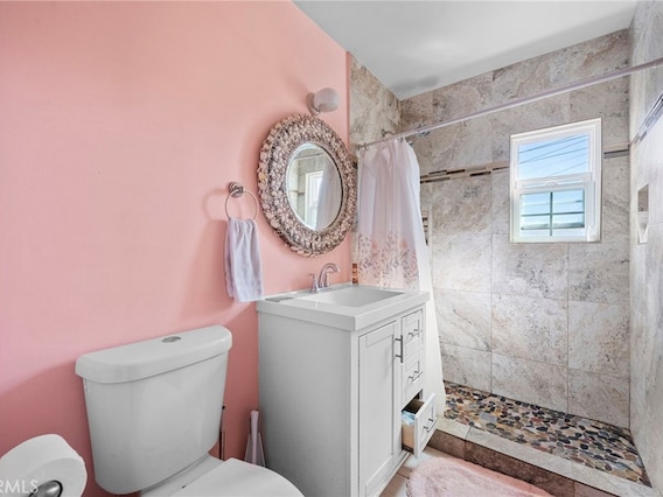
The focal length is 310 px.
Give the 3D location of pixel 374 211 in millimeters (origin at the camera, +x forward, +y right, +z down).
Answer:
(2057, 285, -246)

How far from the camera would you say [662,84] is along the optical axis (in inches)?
49.5

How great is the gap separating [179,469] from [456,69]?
9.27ft

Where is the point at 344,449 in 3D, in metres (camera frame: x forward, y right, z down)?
(1.19, 0.05, 0.78)

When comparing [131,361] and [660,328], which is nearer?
[131,361]

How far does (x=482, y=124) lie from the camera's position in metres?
2.34

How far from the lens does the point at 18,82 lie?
2.78 feet

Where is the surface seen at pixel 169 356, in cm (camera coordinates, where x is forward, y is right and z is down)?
(97, -51, 34)

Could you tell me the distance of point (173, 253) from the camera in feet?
3.88

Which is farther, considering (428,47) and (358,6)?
(428,47)

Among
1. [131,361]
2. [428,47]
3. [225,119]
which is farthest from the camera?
[428,47]

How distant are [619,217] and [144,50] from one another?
2629 millimetres

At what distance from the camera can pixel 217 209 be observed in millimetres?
1329

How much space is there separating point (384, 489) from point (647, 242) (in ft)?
5.75

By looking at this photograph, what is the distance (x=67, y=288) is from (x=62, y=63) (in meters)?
0.68

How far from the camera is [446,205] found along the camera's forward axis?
248 centimetres

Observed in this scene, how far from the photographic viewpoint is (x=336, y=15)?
1.79m

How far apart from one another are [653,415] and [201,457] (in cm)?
195

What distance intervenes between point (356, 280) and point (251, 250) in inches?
36.6

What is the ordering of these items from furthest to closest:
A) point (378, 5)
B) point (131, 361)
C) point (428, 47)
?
point (428, 47) → point (378, 5) → point (131, 361)

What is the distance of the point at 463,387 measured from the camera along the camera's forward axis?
2.41 metres

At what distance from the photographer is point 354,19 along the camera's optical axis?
1816mm
